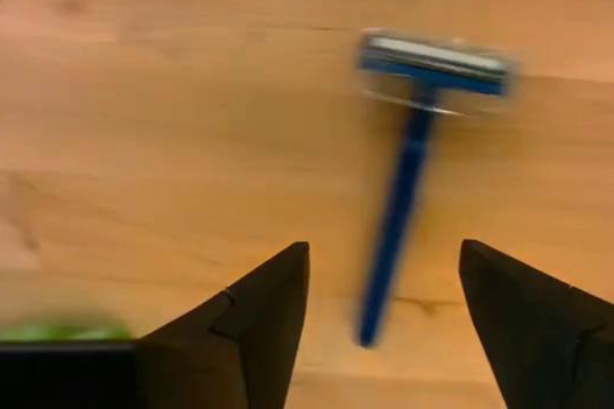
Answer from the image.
The sideways and vertical offset from the gripper's axis to the blue razor at 407,199 is 1 cm to the right and 1 cm up.
